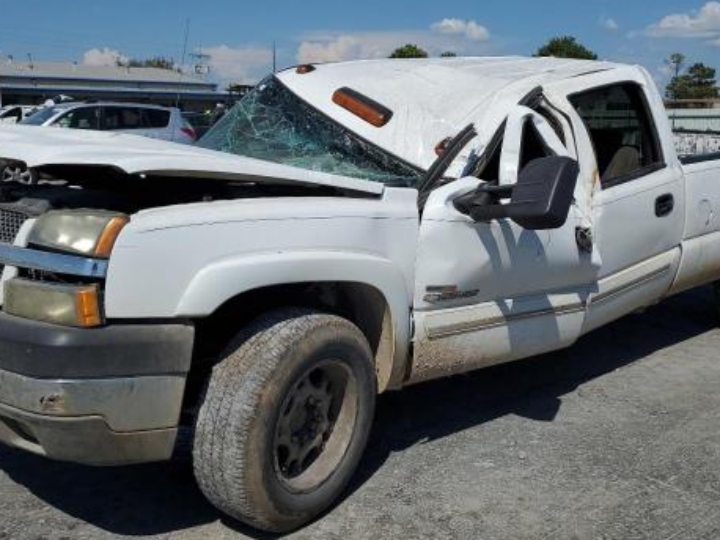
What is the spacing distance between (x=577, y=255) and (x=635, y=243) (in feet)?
2.27

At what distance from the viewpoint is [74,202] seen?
3260mm

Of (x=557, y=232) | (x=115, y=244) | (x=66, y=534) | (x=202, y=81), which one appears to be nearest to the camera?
(x=115, y=244)

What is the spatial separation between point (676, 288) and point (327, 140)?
2541mm

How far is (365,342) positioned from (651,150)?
255 cm

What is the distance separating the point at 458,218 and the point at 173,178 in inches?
46.3

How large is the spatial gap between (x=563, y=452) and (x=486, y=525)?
0.88 meters

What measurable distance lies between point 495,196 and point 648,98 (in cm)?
199

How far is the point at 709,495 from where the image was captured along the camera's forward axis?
3.50m

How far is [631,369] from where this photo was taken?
5.31m

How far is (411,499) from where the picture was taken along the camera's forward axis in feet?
11.3

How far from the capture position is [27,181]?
366cm

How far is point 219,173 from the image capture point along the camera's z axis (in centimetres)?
293

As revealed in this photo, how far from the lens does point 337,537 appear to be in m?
3.15

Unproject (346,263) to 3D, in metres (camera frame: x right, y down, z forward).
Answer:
(-0.05, -0.02, 3.12)

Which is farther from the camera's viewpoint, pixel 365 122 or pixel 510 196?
pixel 365 122

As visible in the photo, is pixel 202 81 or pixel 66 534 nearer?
pixel 66 534

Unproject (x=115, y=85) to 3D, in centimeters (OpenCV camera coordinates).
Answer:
(-1840, -1388, 6346)

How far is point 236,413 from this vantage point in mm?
2838

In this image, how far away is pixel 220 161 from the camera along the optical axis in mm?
3026

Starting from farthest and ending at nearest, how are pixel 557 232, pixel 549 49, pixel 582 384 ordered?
1. pixel 549 49
2. pixel 582 384
3. pixel 557 232

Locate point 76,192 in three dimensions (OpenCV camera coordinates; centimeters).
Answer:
(-115, -31, 343)

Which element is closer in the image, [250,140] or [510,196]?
[510,196]
